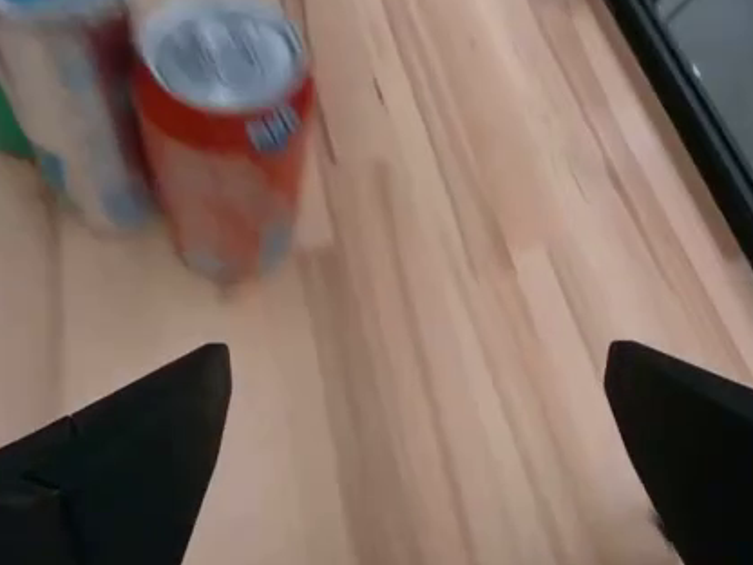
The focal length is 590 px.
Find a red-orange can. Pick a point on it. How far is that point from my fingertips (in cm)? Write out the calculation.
Where the fingertips would meet: pixel (427, 363), depth: about 10.9 cm
Red-orange can: pixel (223, 86), depth: about 19.5 cm
Ahead = object depth - fingertip depth = 19.5 - 10.9 = 8.6 cm
Right of the fingertips: about -6.0 cm
Down from the fingertips: about -7.7 cm
Total distance = sqrt(ahead^2 + right^2 + down^2) = sqrt(8.6^2 + (-6.0)^2 + (-7.7)^2) = 13.0 cm
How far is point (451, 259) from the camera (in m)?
0.322
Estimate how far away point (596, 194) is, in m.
0.362
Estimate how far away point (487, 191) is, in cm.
34.9
